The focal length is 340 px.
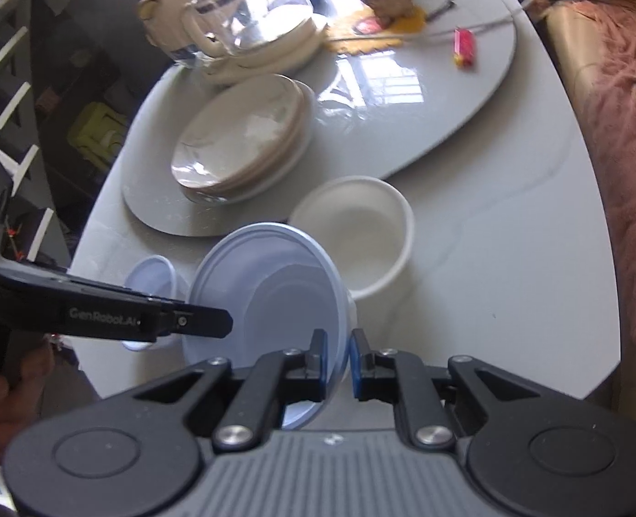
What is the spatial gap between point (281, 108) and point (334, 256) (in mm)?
202

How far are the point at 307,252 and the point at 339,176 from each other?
19.5cm

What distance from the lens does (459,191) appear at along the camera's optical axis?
309mm

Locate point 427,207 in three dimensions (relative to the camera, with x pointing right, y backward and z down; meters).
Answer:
(0.106, -0.317, -0.050)

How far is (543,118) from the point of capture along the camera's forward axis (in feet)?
0.98

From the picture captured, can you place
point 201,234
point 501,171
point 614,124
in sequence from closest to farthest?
point 501,171, point 201,234, point 614,124

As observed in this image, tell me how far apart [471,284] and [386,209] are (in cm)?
10.2

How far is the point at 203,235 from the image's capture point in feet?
1.31

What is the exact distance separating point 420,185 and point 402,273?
96 mm

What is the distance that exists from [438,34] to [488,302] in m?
0.38

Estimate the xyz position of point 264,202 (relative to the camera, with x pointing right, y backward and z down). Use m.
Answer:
(-0.060, -0.376, -0.062)

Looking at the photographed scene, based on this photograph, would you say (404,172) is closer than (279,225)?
No

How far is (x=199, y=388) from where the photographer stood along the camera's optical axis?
7.4 cm

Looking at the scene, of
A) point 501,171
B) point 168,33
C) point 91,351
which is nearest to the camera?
point 501,171

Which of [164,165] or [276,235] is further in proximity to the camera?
[164,165]

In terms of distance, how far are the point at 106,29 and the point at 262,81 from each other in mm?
1592

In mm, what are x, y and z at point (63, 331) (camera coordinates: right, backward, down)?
(-109, -114, 31)

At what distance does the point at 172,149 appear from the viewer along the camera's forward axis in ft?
1.72

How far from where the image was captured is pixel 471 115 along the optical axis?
31.8cm

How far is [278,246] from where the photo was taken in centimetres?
18.3

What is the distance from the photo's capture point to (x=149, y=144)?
57.2cm

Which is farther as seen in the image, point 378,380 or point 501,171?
point 501,171

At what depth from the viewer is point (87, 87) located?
1.76 m
